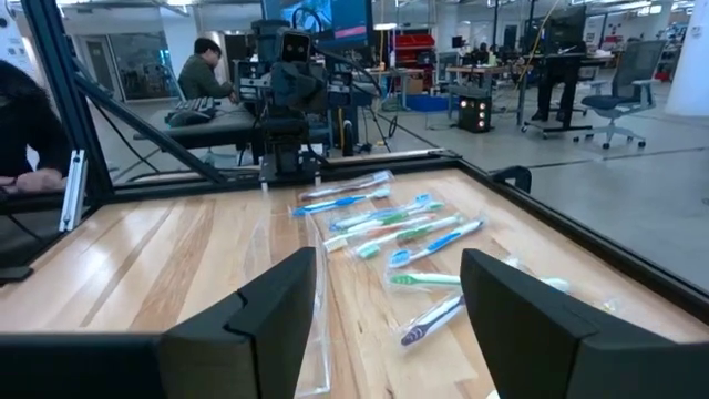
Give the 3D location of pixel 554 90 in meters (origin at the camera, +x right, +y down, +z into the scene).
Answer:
(2.526, -1.393, 4.511)

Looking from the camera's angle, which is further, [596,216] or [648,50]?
[648,50]

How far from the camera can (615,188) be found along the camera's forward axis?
286.9cm

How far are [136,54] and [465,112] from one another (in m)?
4.068

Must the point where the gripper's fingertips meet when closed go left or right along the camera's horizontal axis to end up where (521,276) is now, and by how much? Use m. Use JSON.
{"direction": "right", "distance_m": 0.028}

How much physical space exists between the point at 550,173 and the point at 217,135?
312.8 cm

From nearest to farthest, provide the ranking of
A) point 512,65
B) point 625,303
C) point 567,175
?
point 625,303 < point 567,175 < point 512,65

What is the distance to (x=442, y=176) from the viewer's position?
29.02 inches

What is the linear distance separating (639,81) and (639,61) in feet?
0.617

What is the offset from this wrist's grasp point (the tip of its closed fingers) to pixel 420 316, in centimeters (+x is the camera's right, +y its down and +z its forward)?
(4.9, 8.6, 21.4)

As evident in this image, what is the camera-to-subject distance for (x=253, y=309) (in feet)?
0.223

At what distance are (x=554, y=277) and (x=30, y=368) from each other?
17.62 inches

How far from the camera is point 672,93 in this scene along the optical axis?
14.476 ft

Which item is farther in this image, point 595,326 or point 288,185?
point 288,185

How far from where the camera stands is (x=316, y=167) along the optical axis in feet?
2.423

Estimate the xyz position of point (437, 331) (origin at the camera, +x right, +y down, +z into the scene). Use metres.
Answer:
(0.076, 0.121, 0.329)

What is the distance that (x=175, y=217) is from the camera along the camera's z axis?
59.9 centimetres

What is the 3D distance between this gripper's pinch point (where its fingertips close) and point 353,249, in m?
0.369

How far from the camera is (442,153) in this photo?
0.823 m

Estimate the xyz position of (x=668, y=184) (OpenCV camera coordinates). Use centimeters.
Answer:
(255.5, -13.0, 289.6)

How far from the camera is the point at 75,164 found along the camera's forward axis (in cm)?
61.6

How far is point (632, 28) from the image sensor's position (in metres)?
4.306

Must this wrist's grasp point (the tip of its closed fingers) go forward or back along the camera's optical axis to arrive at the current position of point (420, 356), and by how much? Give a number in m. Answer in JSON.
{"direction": "forward", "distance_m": 0.193}

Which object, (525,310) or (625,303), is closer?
(525,310)

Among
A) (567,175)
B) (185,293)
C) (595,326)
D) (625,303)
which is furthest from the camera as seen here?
(567,175)

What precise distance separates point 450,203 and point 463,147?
12.507 feet

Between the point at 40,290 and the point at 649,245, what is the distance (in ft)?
8.666
